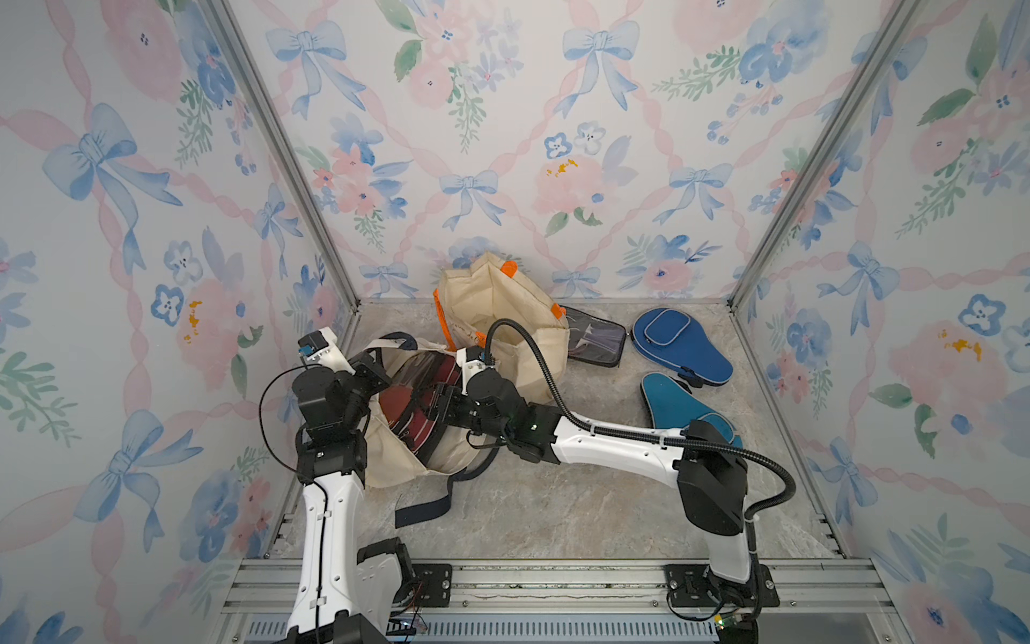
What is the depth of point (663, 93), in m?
0.827
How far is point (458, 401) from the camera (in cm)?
68.5
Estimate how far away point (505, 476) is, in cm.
89.7
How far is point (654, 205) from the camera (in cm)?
102.0
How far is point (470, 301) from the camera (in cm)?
107.9
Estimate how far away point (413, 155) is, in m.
0.926
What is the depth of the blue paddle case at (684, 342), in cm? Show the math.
Edges: (635, 317), (733, 368)
Actual span ≈ 28.8 cm
Apparent span = sqrt((733 - 635)^2 + (368 - 317)^2) = 110 px
Focal length ≈ 400 px
Distance from the camera = focal length * actual span / apparent span = 400 * 28.8 / 110 = 104.7 cm
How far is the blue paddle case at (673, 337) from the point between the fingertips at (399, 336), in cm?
72.0
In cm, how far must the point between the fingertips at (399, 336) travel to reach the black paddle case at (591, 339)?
55.1
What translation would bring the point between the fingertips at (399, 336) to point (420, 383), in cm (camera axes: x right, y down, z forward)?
1.0, 10.1, 11.7
